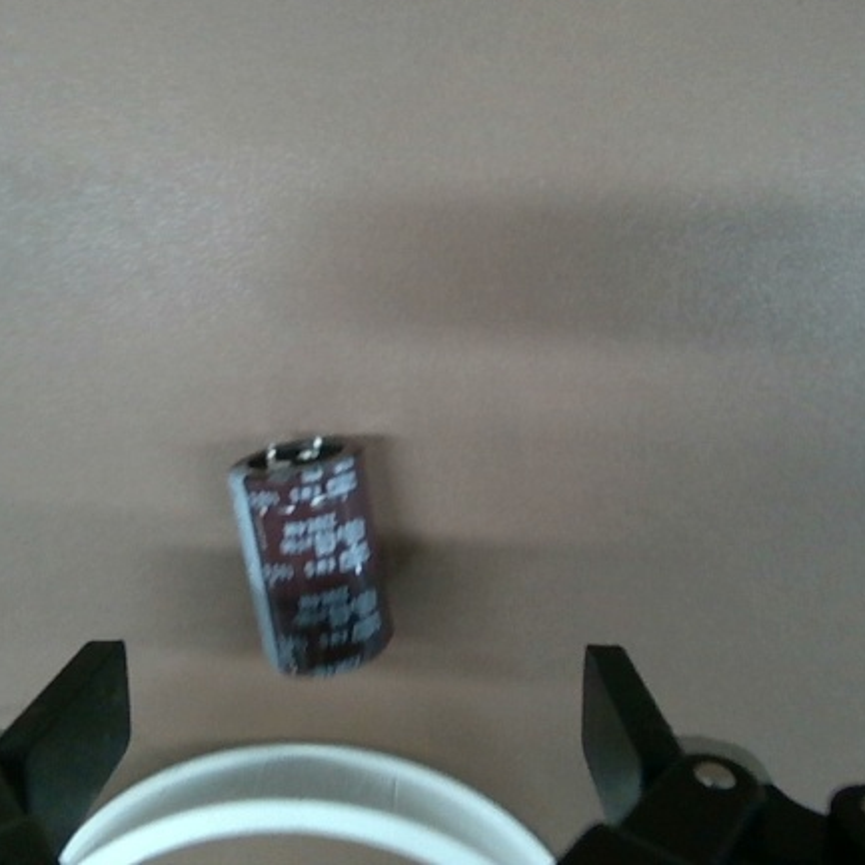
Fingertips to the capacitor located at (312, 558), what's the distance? about 29 millimetres
